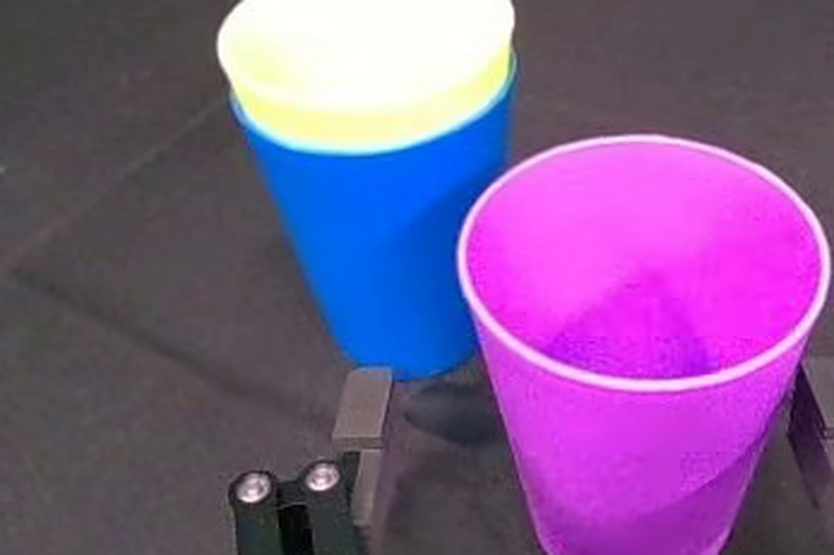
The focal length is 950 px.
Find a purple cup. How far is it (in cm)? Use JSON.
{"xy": [647, 272], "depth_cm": 20.5}
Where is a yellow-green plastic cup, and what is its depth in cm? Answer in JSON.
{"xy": [373, 51], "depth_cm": 22.0}
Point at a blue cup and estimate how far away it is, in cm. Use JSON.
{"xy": [373, 217], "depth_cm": 20.3}
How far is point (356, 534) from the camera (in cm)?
15.1
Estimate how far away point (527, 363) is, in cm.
14.7
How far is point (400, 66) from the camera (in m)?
0.218
